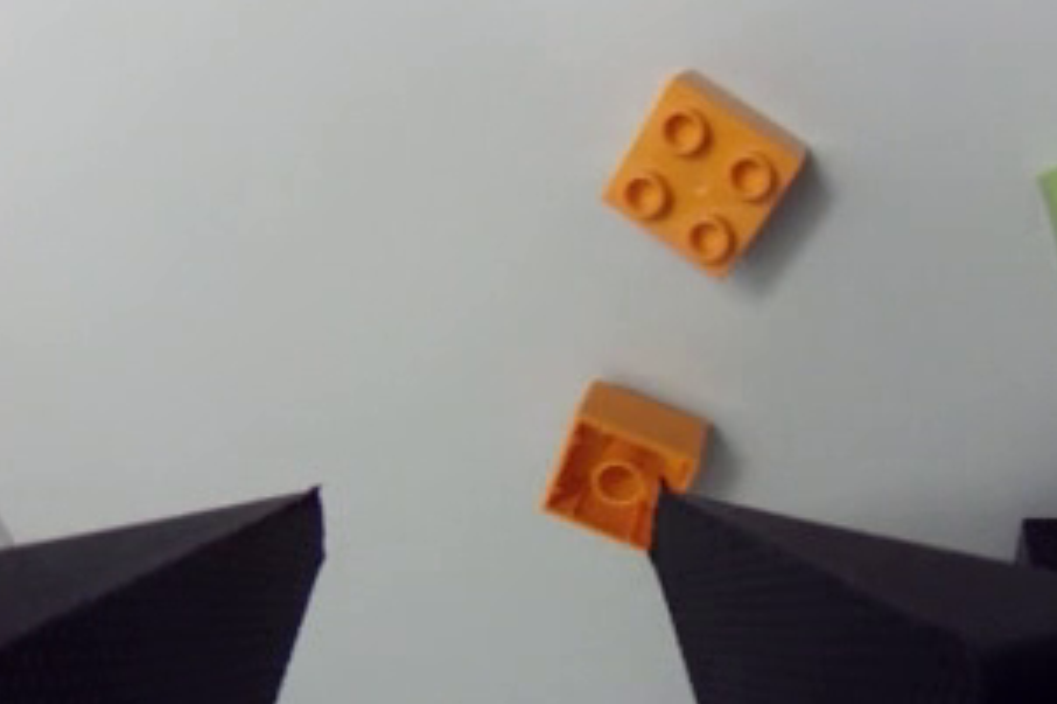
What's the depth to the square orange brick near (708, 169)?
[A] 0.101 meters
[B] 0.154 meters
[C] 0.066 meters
[B]
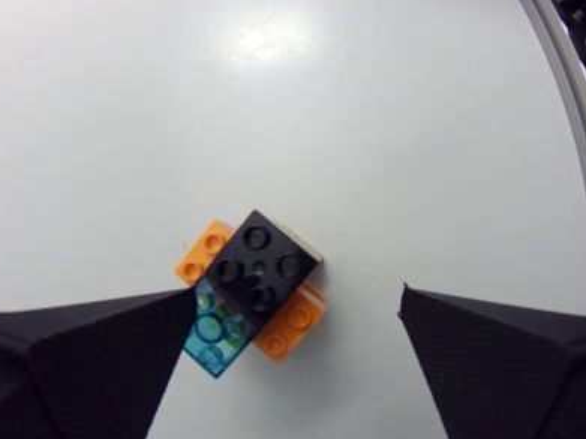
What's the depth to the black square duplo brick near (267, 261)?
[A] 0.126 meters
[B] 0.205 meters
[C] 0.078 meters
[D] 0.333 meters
[A]
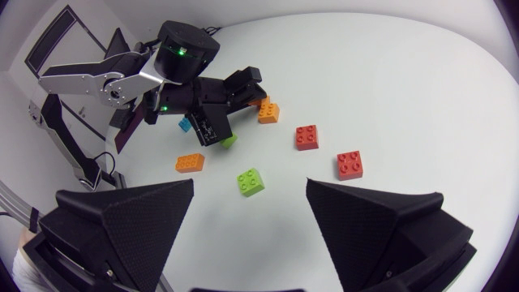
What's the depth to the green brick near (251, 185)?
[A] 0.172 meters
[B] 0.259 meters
[B]
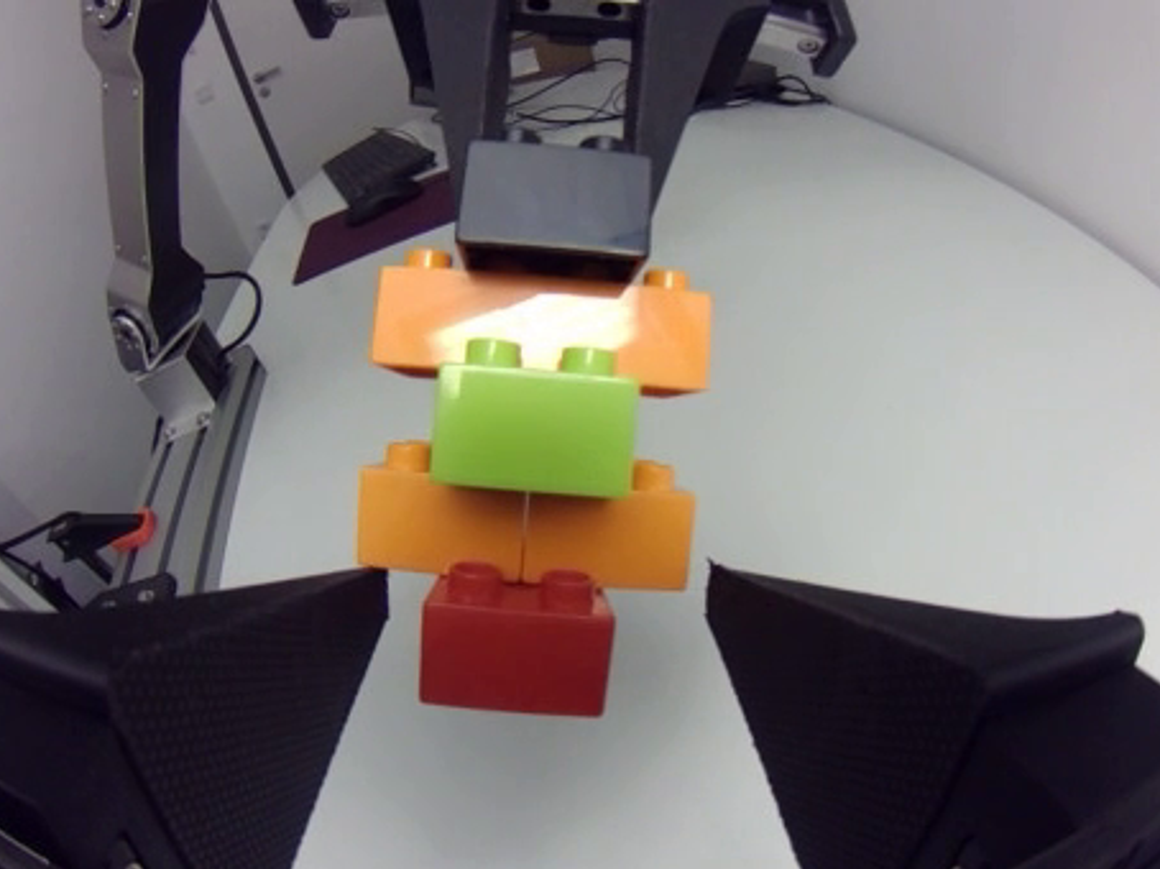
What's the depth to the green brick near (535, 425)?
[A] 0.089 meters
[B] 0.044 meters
[A]
